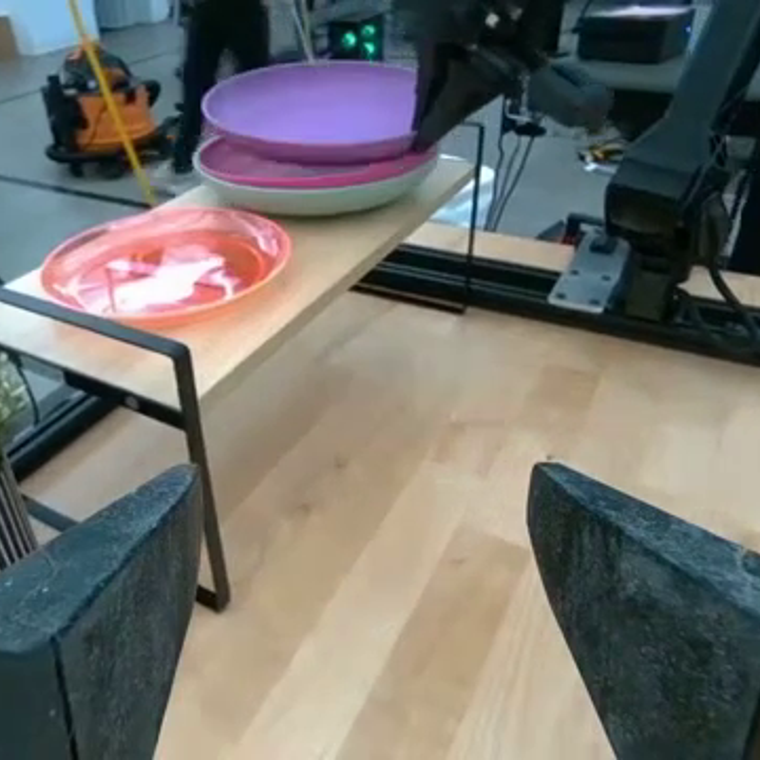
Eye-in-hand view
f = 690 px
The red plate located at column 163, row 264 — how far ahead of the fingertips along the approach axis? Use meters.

Roughly 0.350 meters.

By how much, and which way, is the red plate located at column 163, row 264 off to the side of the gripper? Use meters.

Left by 0.105 meters.

